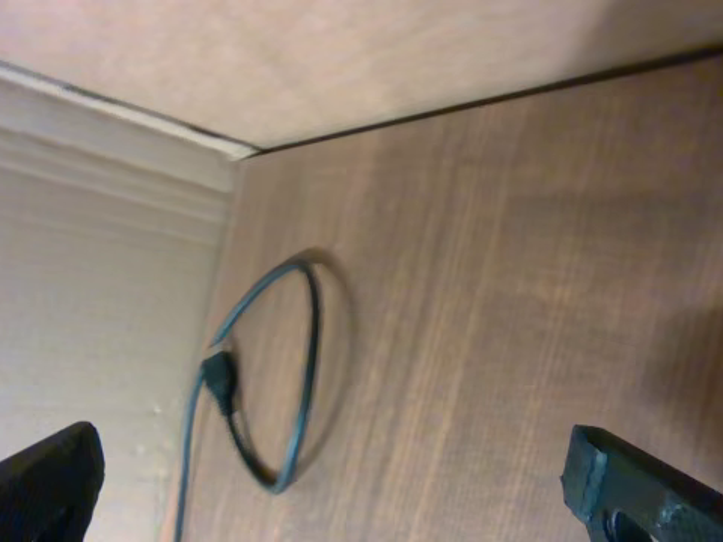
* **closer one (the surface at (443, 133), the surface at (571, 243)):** the surface at (571, 243)
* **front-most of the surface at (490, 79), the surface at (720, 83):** the surface at (720, 83)
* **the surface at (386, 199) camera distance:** 21.2 cm
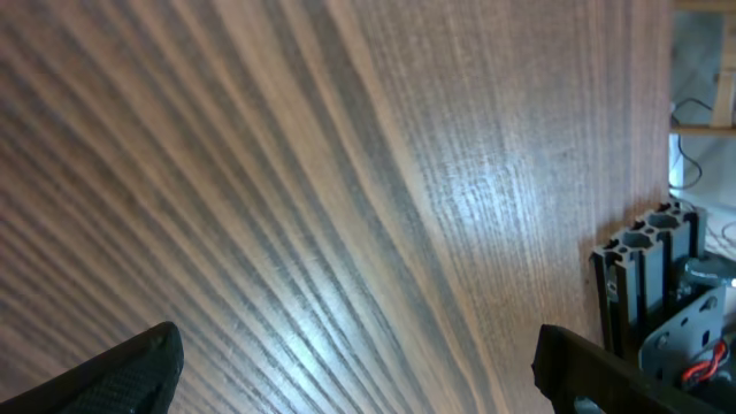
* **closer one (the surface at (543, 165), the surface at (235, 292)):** the surface at (235, 292)
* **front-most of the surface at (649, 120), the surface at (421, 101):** the surface at (421, 101)
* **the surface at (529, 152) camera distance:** 16.6 cm
